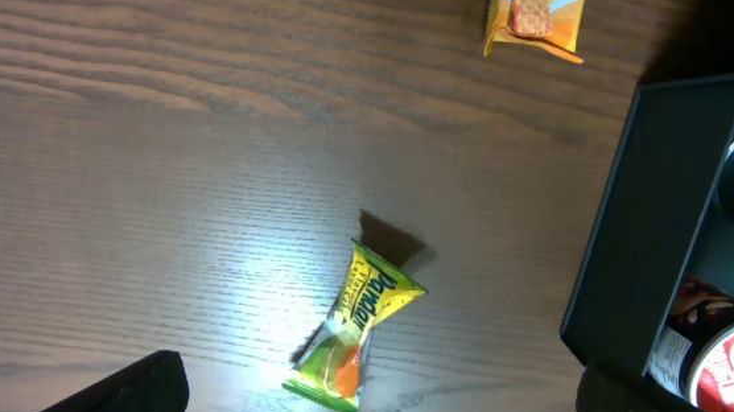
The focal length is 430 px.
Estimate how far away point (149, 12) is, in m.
0.249
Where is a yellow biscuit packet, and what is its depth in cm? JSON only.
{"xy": [532, 12], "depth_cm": 23.2}
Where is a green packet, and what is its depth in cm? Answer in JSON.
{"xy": [378, 291], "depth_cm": 26.2}
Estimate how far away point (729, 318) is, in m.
0.217
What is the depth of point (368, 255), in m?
0.265
